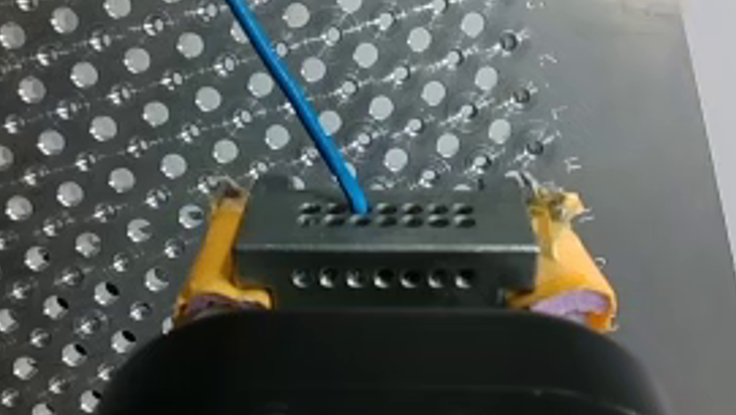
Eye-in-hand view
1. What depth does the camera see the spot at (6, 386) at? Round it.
The distance between the lens and the spot at (6, 386) is 0.33 metres.
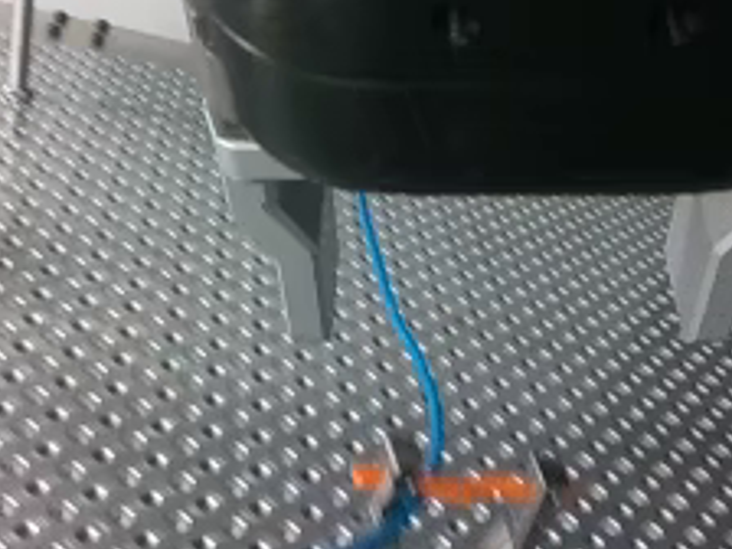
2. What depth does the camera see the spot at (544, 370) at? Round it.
The distance between the lens and the spot at (544, 370) is 0.51 metres.
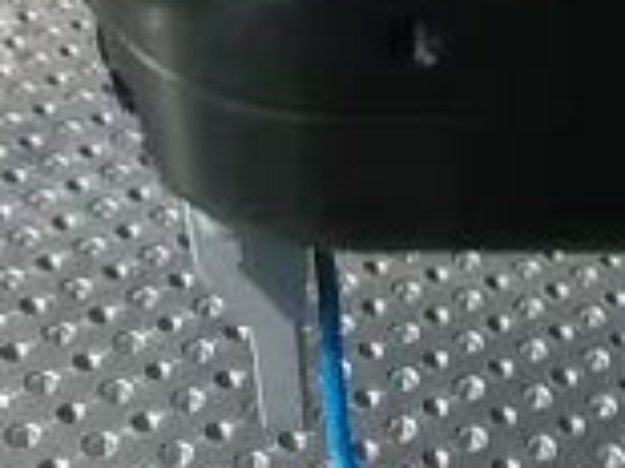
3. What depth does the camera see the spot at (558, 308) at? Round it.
The distance between the lens and the spot at (558, 308) is 0.39 metres.
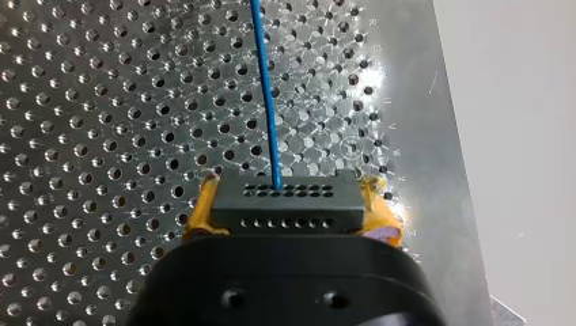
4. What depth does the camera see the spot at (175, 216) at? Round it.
The distance between the lens and the spot at (175, 216) is 0.29 metres.
